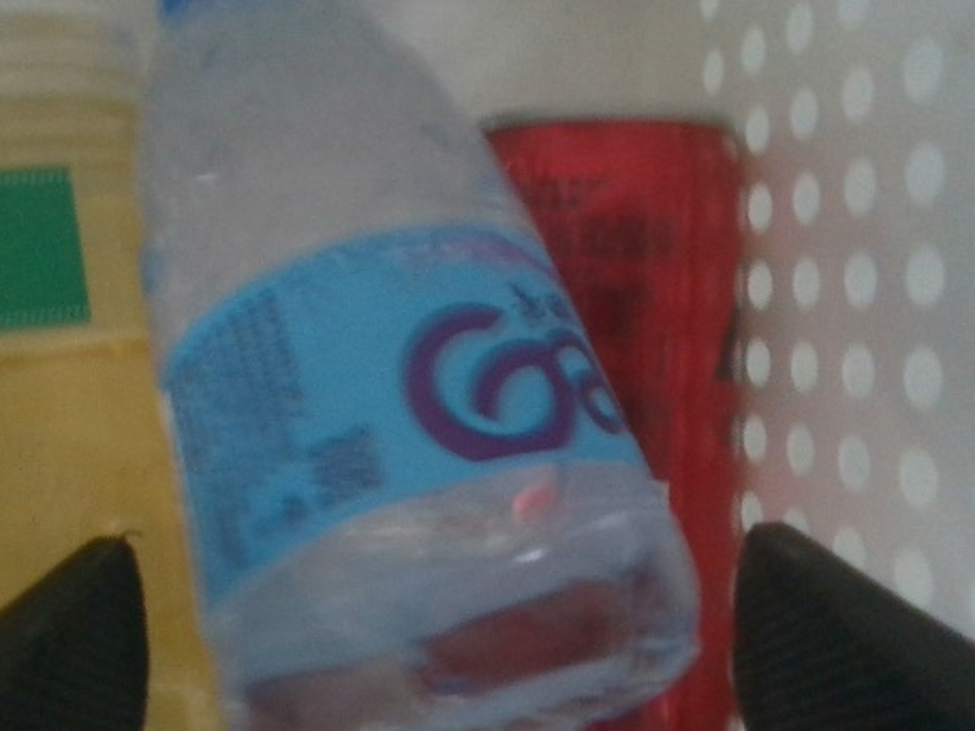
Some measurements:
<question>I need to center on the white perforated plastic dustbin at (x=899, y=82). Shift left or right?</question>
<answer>I'm going with right.</answer>
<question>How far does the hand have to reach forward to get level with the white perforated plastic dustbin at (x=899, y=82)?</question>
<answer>7.3 centimetres in the pointing direction.</answer>
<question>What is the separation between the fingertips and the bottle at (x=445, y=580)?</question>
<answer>Distance is 0.6 centimetres.</answer>
